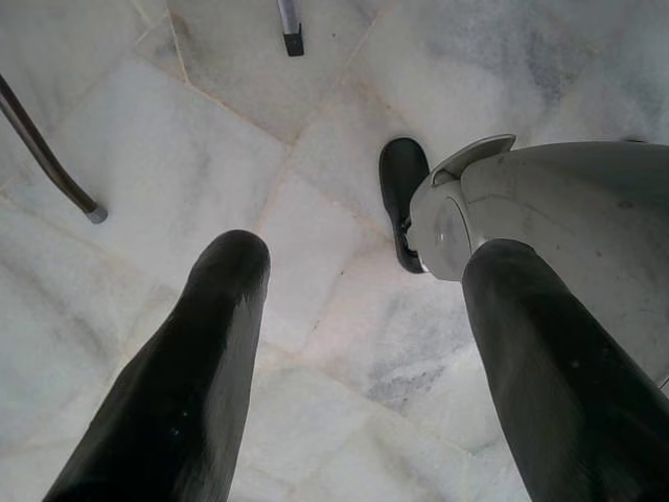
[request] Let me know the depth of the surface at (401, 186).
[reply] 567 mm.
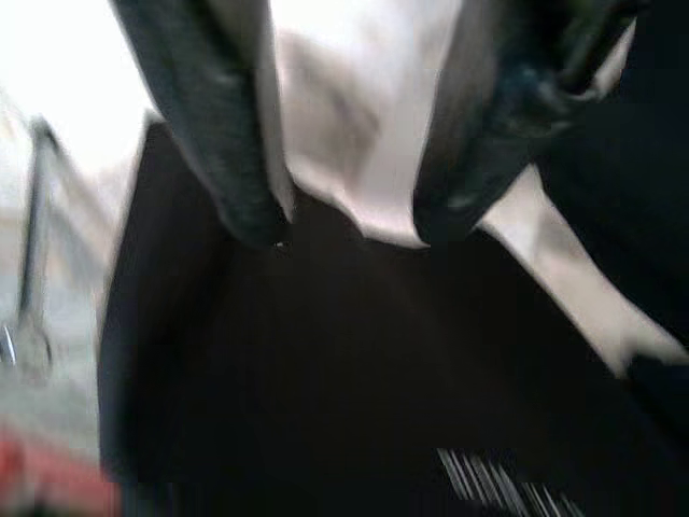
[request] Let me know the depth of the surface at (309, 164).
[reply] 747 mm.
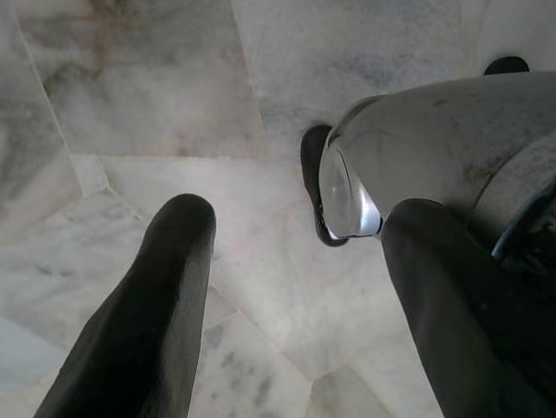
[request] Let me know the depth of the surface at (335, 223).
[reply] 311 mm.
